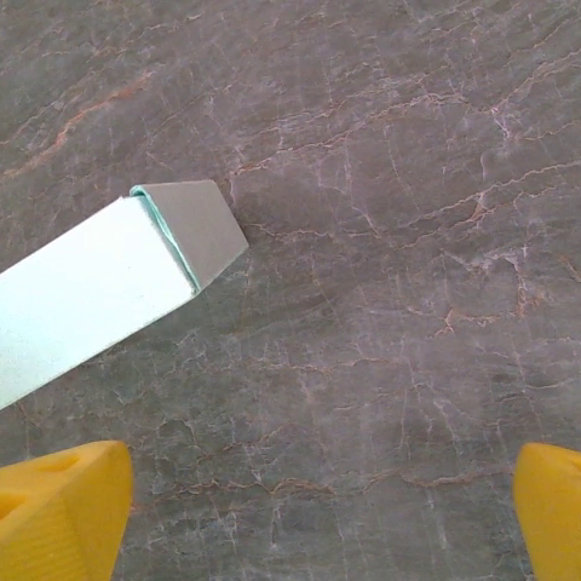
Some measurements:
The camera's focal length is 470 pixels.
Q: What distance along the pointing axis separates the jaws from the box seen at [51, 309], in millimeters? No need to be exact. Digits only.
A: 77
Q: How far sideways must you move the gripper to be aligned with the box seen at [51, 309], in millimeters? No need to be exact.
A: left: 96
